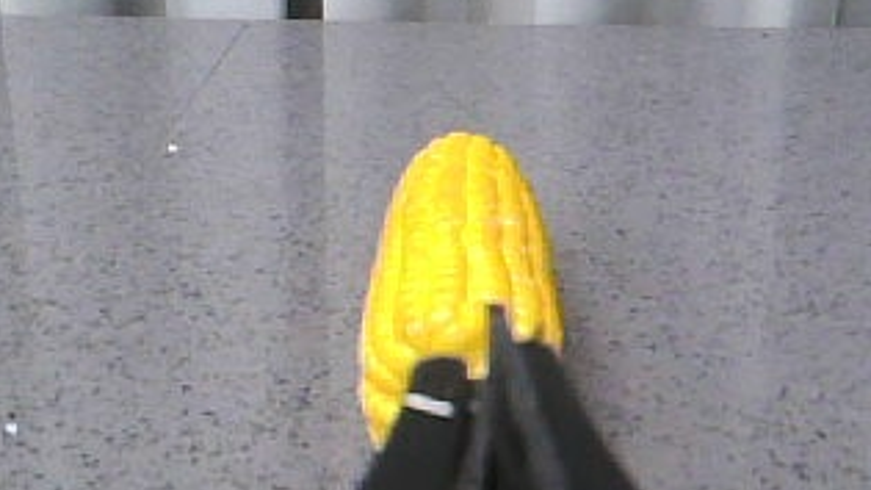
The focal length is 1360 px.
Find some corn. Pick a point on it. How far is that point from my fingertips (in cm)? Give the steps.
Where the fingertips would meet: pixel (501, 455), depth: about 11.7 cm
Corn: pixel (465, 239), depth: about 32.8 cm
Forward = object depth - fingertip depth = 32.8 - 11.7 = 21.1 cm
Right of the fingertips: about -0.3 cm
Down from the fingertips: about 0.6 cm
Distance = sqrt(forward^2 + right^2 + down^2) = sqrt(21.1^2 + (-0.3)^2 + 0.6^2) = 21.1 cm
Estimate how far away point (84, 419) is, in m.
0.341
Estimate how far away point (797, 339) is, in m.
0.384
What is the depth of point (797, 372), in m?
0.367
